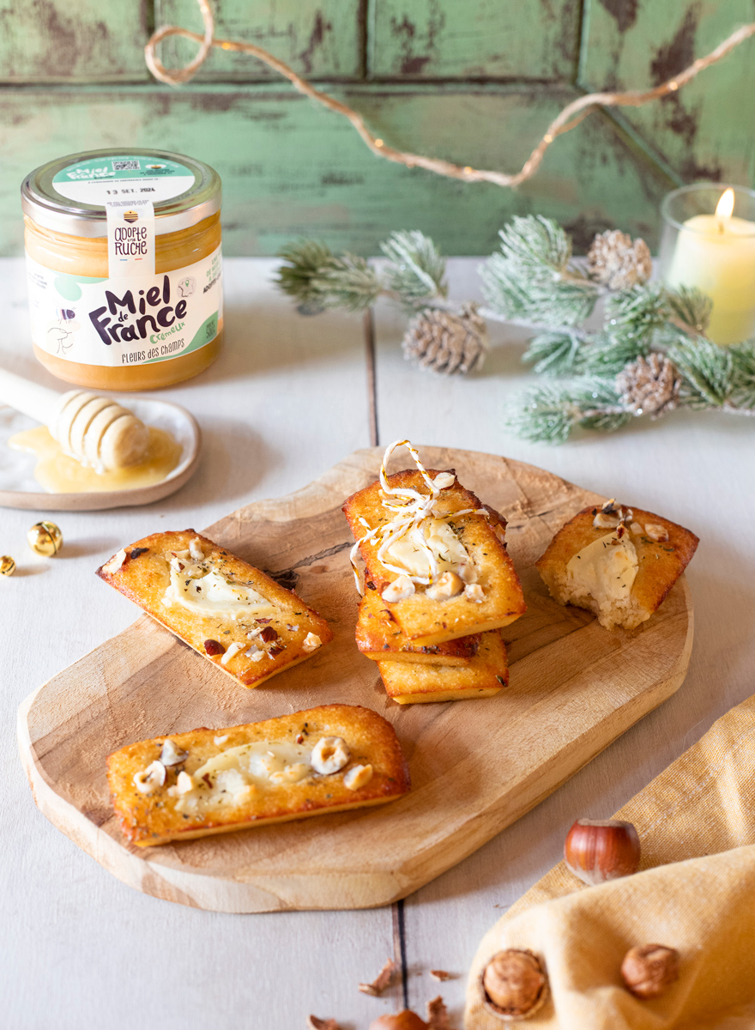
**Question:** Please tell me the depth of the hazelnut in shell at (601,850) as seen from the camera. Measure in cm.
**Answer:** roughly 40.0 cm

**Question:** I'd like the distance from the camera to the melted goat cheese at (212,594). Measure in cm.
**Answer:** roughly 45.9 cm

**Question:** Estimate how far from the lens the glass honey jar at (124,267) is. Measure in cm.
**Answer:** roughly 53.1 cm

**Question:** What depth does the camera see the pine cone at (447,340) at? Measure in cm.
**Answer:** roughly 60.2 cm

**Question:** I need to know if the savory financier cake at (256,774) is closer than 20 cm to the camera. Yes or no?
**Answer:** no

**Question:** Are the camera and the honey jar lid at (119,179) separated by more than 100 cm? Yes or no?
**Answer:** no

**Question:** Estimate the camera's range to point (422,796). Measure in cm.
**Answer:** roughly 41.4 cm

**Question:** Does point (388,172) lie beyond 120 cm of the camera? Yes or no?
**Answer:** no

